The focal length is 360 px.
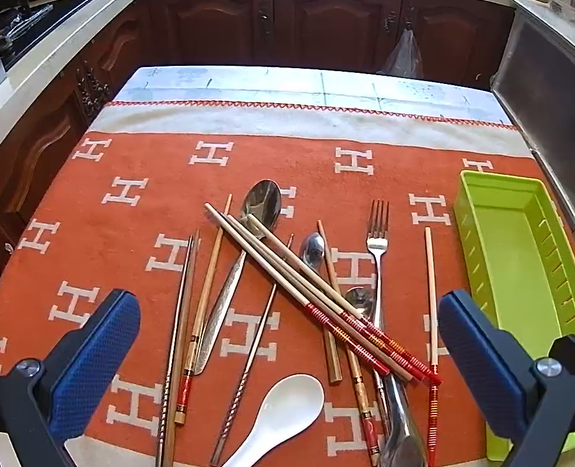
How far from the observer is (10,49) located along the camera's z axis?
1.451 ft

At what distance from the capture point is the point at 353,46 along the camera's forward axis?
3.121 ft

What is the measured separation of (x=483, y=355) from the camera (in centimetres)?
8.3

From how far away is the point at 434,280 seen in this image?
0.327 metres

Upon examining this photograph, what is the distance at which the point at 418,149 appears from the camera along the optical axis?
17.59 inches

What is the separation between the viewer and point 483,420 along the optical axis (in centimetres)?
24.5

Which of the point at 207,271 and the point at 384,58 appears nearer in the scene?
the point at 207,271

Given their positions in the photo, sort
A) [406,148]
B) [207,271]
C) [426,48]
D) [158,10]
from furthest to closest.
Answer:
[426,48], [158,10], [406,148], [207,271]

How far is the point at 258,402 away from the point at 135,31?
0.912m

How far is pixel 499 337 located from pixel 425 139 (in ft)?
1.405

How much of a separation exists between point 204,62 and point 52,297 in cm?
89.1

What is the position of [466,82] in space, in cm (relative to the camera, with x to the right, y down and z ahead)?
(61.6, -49.8, 103.9)

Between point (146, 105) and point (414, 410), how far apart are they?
20.55 inches

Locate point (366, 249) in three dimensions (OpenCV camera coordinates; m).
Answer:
(0.078, 0.017, 0.353)

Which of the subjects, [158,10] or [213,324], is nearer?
[213,324]

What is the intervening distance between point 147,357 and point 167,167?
9.20 inches

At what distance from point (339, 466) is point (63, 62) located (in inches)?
26.32

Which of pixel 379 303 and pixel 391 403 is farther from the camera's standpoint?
pixel 379 303

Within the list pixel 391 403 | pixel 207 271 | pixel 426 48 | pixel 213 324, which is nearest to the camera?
pixel 391 403

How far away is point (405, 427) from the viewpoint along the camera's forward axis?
0.230m

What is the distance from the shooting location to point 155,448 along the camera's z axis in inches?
9.21

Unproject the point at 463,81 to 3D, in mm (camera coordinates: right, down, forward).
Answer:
(604, -498, 1038)

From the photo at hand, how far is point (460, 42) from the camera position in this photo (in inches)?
36.29
